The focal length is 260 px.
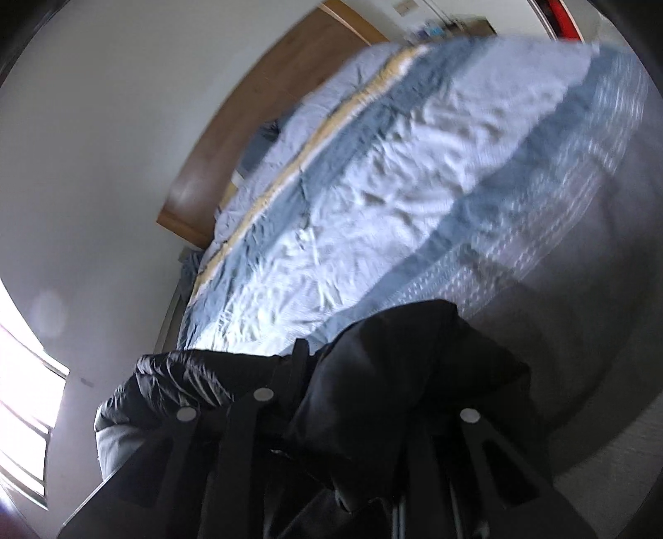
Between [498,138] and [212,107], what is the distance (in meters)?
1.524

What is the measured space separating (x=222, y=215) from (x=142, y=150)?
2.751ft

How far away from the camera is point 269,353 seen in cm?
39.3

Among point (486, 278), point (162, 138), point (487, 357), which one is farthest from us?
point (162, 138)

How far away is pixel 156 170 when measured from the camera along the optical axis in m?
1.308

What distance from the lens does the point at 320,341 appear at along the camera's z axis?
0.311m

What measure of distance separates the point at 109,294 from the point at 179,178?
3.138 feet

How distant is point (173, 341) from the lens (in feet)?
5.102

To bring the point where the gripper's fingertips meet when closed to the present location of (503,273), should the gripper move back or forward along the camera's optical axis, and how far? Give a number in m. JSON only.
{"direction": "forward", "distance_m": 0.034}

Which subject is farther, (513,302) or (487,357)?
(513,302)

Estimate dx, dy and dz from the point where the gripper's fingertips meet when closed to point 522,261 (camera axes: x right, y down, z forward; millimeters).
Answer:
(149, -50, 24)

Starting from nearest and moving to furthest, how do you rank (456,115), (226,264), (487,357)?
1. (487,357)
2. (456,115)
3. (226,264)

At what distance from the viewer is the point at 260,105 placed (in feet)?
3.762

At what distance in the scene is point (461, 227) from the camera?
0.215 metres

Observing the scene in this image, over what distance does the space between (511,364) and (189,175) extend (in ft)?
5.681

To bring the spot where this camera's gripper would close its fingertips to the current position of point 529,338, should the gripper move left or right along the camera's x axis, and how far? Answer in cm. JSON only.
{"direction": "right", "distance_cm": 13.4}

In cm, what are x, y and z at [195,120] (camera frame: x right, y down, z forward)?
(-79.9, -95.4, 116.4)

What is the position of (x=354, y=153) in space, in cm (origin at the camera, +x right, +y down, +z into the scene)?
(6.1, -28.0, 52.0)

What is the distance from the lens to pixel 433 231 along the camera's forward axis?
24.3 cm

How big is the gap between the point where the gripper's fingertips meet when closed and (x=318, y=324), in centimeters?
20.3

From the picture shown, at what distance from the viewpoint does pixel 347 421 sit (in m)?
0.070

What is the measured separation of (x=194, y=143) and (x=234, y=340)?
53.43 inches

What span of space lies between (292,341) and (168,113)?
1628 mm

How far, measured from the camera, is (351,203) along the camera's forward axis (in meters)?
0.416

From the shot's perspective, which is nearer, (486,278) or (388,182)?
(486,278)

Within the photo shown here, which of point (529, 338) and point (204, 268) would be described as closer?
point (529, 338)

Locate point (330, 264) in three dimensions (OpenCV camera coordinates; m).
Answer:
(0.004, -0.021, 0.376)
